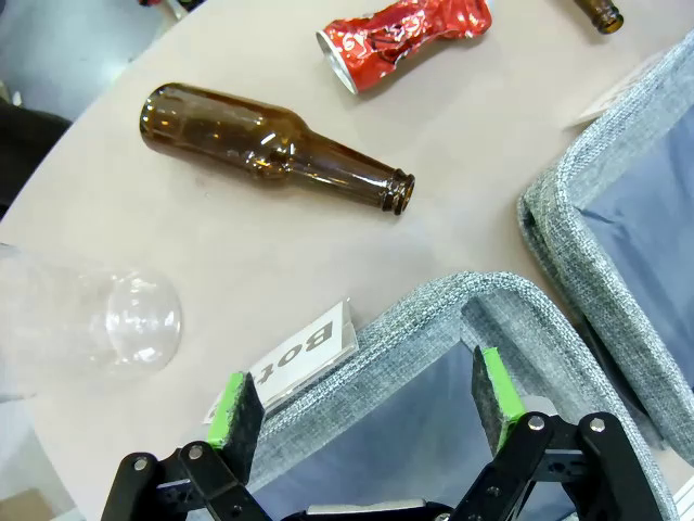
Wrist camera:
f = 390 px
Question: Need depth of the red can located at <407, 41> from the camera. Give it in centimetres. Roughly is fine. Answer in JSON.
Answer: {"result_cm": 22}

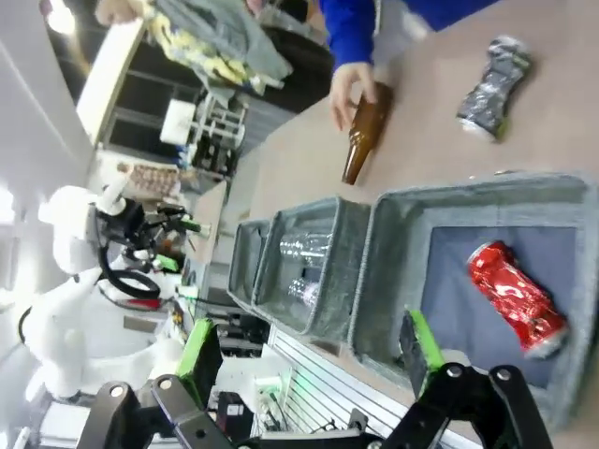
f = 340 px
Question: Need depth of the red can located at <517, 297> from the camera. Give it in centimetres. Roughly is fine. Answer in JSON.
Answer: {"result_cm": 27}

